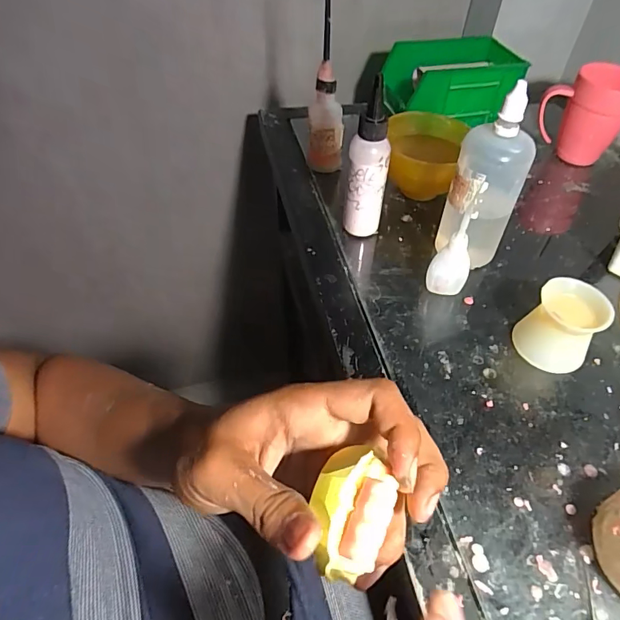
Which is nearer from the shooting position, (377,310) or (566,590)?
(566,590)

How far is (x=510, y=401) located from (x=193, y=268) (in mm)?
716

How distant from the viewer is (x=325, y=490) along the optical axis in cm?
18.5

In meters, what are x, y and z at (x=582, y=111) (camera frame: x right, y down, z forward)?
(0.324, -0.232, 0.503)

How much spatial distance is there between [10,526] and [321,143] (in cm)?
44.0

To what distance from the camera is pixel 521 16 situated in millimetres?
619

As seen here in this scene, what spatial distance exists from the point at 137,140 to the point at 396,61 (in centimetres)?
40.2

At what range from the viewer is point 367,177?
40.3cm

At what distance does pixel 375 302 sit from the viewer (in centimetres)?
39.9

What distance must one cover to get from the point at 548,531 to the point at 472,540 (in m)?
0.053

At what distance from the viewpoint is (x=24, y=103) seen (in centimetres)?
64.0

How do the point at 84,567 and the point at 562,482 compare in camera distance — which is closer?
the point at 84,567

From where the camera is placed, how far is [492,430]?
1.038ft

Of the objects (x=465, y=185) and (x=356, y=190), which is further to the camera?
(x=356, y=190)

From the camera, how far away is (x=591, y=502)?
277 mm

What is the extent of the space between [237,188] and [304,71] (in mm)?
216

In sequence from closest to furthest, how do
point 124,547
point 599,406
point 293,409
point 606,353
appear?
point 293,409, point 124,547, point 599,406, point 606,353

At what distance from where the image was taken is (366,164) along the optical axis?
15.56 inches

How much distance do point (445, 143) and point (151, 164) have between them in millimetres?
474

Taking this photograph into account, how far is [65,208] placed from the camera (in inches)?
31.39

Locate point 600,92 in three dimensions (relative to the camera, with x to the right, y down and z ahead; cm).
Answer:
(33.4, -24.7, 48.6)

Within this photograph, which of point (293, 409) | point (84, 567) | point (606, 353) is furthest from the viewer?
point (606, 353)

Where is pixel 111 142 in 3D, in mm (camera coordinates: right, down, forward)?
(-295, -251, 711)
